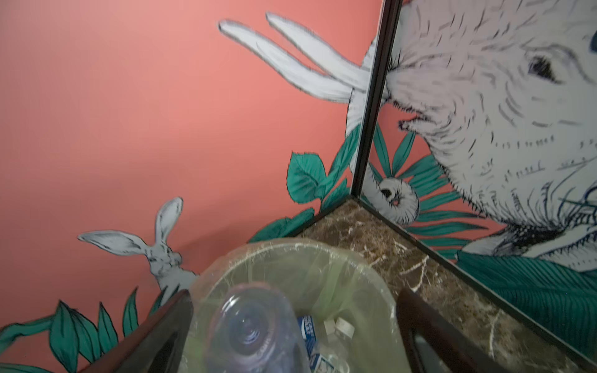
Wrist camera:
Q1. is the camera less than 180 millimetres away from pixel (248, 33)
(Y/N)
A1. N

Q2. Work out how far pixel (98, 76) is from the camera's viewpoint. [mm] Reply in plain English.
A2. The depth of pixel (98, 76) is 292 millimetres.

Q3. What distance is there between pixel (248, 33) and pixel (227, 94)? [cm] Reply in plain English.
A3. Taking depth into account, pixel (248, 33) and pixel (227, 94) are 10.7 centimetres apart.

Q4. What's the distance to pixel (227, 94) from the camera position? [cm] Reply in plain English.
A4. The z-distance from the camera to pixel (227, 94) is 40.7 centimetres.

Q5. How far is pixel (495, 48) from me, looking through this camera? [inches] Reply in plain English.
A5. The camera sees pixel (495, 48) at a depth of 16.0 inches.

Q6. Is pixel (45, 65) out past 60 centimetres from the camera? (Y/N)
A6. N

